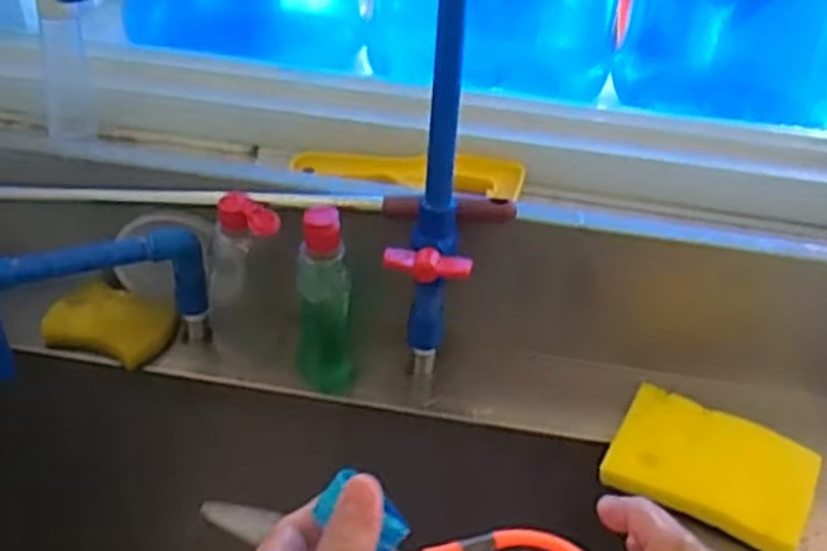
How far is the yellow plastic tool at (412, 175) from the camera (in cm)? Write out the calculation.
Edges: (294, 154), (523, 187)
Real size parallel to the image plane ≈ 19.9 cm
Apparent size = √((523 - 294)² + (187 - 154)²) = 231 px
Focal length ≈ 860 px
Distance from the camera = focal length · real size / apparent size = 860 · 19.9 / 231 = 74.1 cm
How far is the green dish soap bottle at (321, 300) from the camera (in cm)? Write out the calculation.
Edges: (324, 206), (326, 393)
Real size parallel to the image plane ≈ 15.3 cm
Apparent size = √((326 - 324)² + (393 - 206)²) = 187 px
Distance from the camera = focal length · real size / apparent size = 860 · 15.3 / 187 = 70.4 cm
